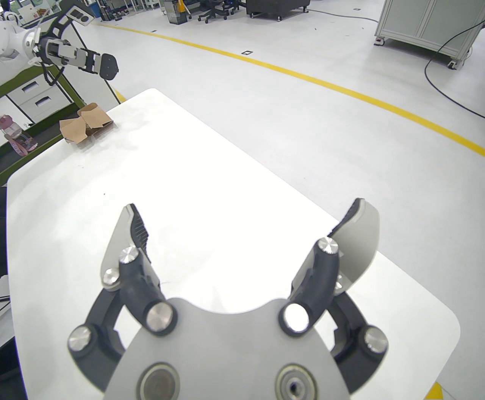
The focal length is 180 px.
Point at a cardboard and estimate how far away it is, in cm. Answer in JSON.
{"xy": [91, 120], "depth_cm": 54.8}
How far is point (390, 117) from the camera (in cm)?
133.2
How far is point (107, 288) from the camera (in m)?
0.071
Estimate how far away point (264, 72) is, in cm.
178.5
